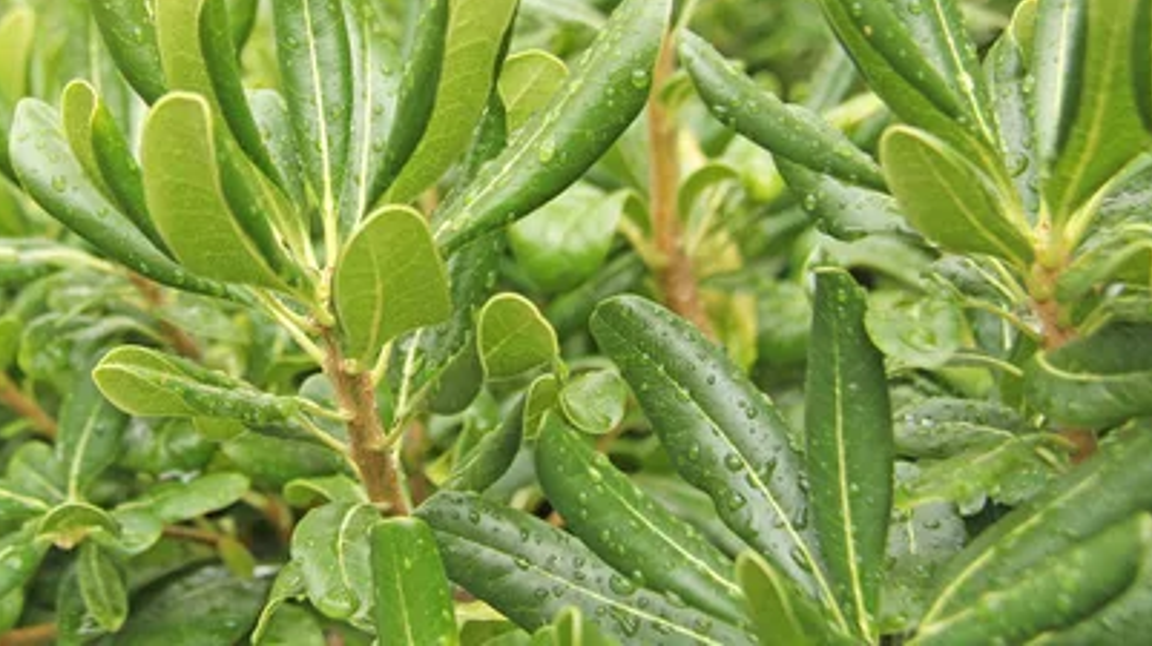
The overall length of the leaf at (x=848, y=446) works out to 7 centimeters.
